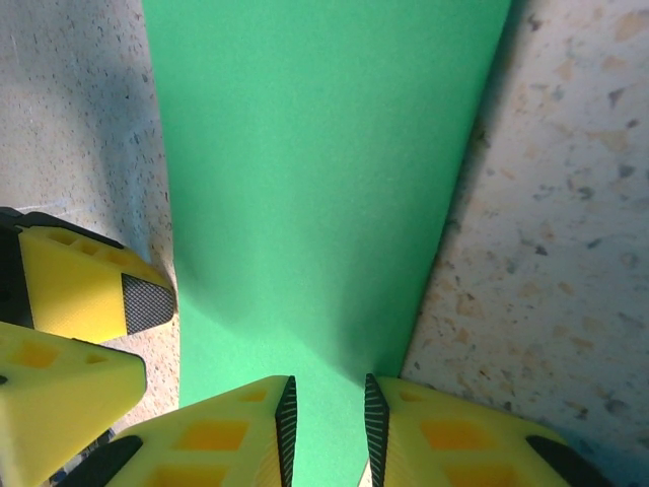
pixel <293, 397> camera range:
9.4 centimeters
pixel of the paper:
<314, 172>
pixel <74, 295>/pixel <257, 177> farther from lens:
pixel <74, 295>
